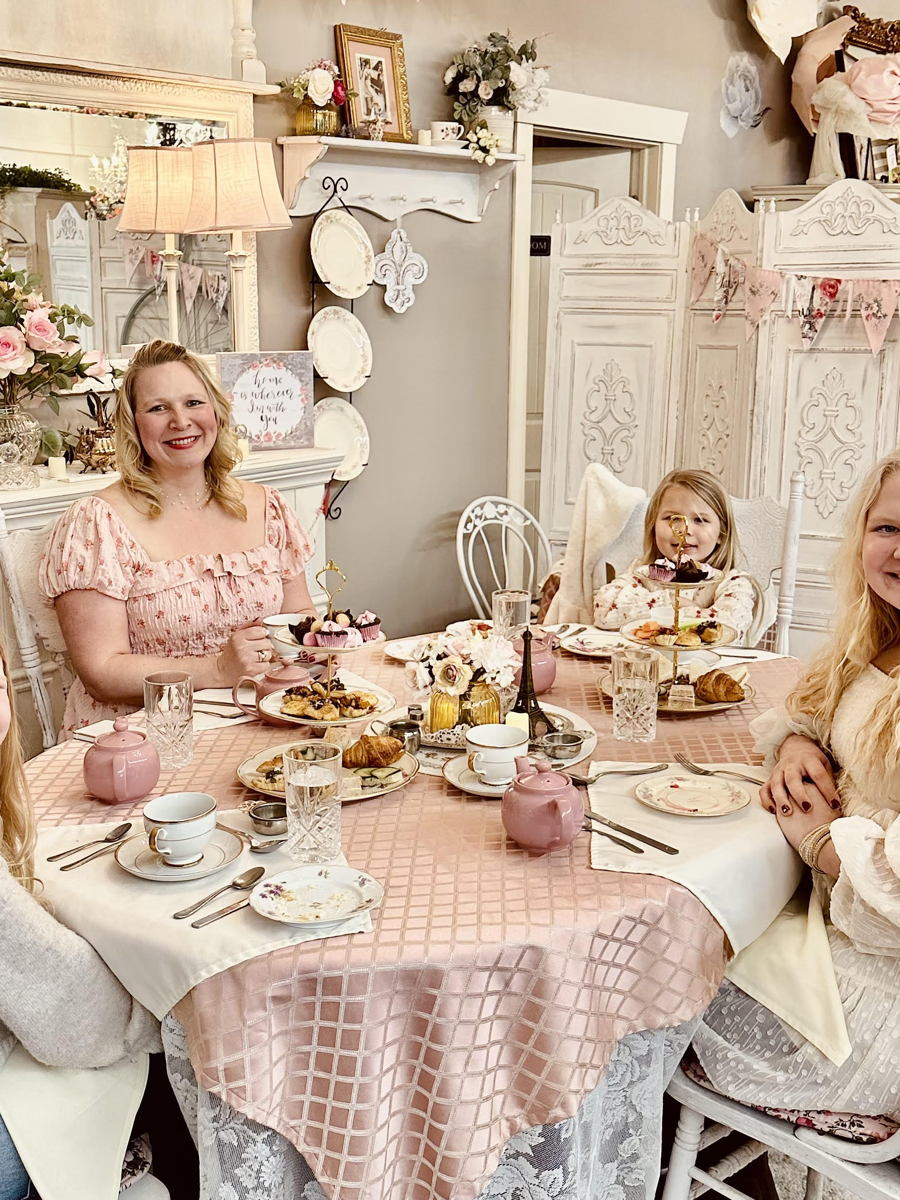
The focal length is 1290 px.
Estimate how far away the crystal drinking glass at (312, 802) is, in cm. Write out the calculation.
Edge pixels: (311, 739), (313, 863)
Physical span parallel to the image plane ≈ 14.9 cm
Span in the image = √((313 − 311)² + (863 − 739)²) = 124 px
Depth = focal length × physical span / span in the image = 1290 × 14.9 / 124 = 155.0 cm
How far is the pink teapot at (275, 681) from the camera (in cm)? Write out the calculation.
Edge pixels: (232, 699), (306, 665)
Physical span parallel to the image plane ≈ 13.5 cm
Span in the image = √((306 − 232)² + (699 − 665)²) = 81 px
Depth = focal length × physical span / span in the image = 1290 × 13.5 / 81 = 215.0 cm
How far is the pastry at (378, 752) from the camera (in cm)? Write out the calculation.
Edge pixels: (342, 751), (405, 751)
Physical span parallel to the image plane ≈ 8.9 cm
Span in the image = 405 − 342 = 63 px
Depth = focal length × physical span / span in the image = 1290 × 8.9 / 63 = 182.2 cm
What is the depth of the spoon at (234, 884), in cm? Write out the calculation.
Edge pixels: (178, 919), (265, 868)
Physical span parallel to the image plane ≈ 11.9 cm
Span in the image = √((265 − 178)² + (919 − 868)²) = 101 px
Depth = focal length × physical span / span in the image = 1290 × 11.9 / 101 = 152.0 cm
